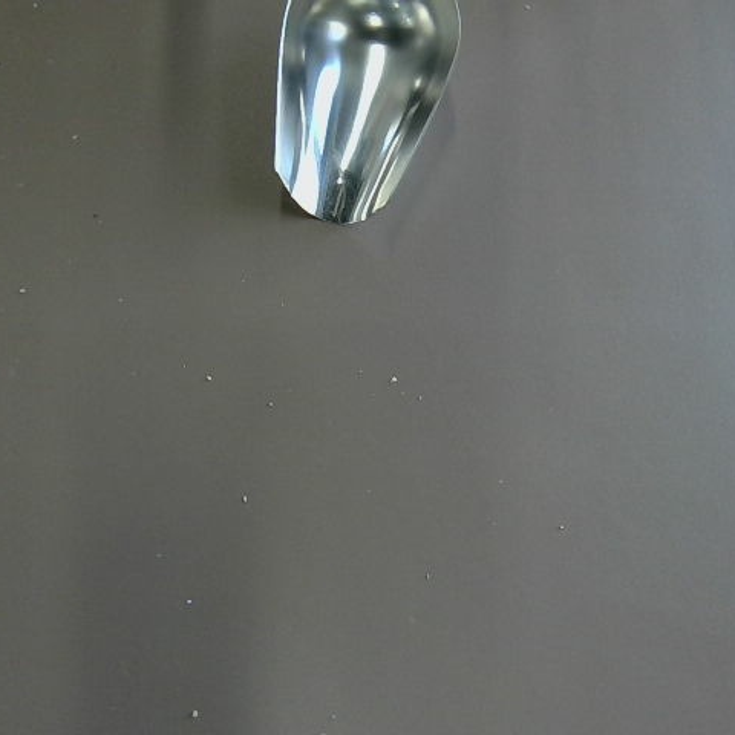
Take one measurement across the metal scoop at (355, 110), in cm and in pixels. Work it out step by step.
True size ≈ 8.6 cm
Edges: (278, 107), (432, 113)
Apparent size = √((432 − 278)² + (113 − 107)²) = 154 px
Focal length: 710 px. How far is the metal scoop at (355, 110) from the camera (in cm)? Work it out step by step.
Distance = focal length × true size / apparent size = 710 × 8.6 / 154 = 39.6 cm
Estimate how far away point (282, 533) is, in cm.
37.9
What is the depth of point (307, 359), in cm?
39.5
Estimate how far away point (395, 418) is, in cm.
39.0
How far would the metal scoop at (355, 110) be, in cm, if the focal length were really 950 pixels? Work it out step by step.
Distance = focal length × true size / apparent size = 950 × 8.6 / 154 = 53.1 cm
